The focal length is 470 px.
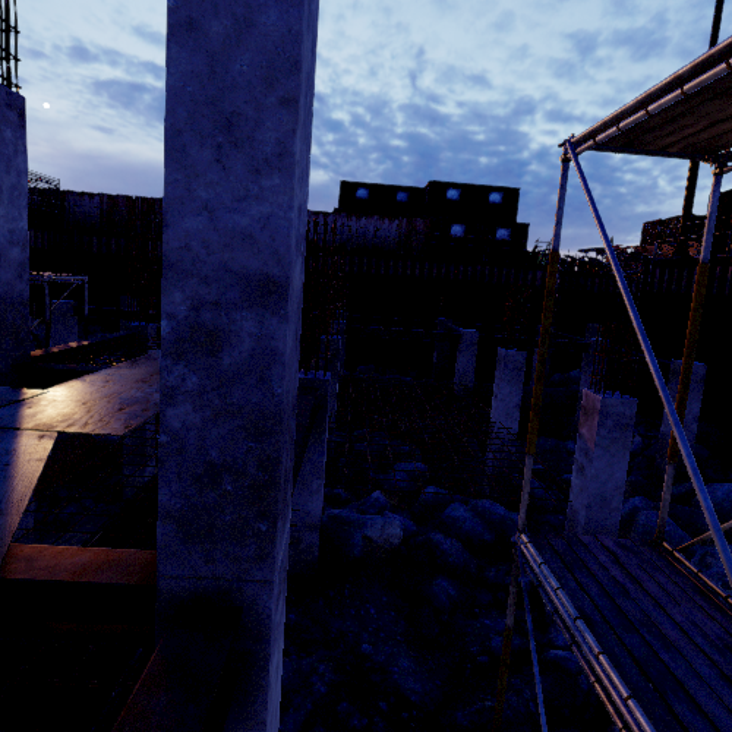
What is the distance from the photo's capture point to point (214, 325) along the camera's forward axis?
89.4 inches

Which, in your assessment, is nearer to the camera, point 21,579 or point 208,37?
point 208,37

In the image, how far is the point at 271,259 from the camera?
7.27 feet

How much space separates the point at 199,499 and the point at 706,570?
334 inches

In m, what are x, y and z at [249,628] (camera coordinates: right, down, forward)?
(-0.61, 1.38, 2.57)

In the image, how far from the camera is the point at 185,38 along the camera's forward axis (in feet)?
6.65

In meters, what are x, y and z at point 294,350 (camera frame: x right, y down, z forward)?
(-0.40, -0.09, 2.66)

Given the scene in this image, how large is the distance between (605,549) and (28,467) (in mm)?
5388

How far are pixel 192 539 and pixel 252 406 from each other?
77 centimetres

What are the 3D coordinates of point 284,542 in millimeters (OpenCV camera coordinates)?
(-485, 1049, 2882)

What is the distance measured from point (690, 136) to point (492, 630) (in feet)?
24.2

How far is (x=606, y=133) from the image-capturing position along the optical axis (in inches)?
140

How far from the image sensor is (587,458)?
26.0 feet

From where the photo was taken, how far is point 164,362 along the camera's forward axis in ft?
7.54

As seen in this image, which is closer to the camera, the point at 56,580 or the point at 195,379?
the point at 195,379

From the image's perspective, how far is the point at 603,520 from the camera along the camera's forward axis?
314 inches

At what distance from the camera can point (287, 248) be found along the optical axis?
2206 millimetres

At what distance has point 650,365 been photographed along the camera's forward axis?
285cm

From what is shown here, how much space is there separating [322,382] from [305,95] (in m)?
5.43

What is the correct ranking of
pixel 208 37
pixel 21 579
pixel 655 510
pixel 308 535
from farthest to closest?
pixel 655 510 → pixel 308 535 → pixel 21 579 → pixel 208 37

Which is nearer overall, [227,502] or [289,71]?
[289,71]

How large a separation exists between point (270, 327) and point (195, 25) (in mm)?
1387

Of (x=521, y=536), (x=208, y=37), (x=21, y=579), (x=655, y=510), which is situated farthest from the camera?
(x=655, y=510)
